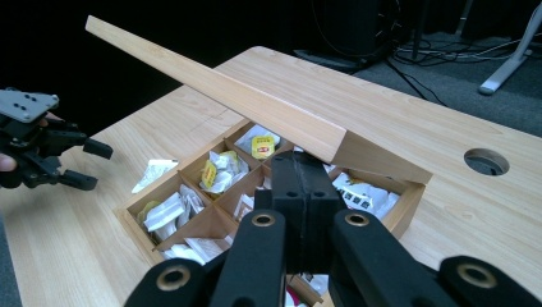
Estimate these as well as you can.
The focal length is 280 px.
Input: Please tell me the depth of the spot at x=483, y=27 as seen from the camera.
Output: 178.7cm
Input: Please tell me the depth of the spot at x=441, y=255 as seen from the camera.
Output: 28.9cm
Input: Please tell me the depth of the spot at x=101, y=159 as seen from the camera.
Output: 47.6cm
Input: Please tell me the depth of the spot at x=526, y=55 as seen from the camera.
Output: 158.2cm
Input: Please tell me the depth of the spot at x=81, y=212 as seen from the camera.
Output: 39.8cm
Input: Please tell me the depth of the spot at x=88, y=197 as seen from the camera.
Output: 41.8cm
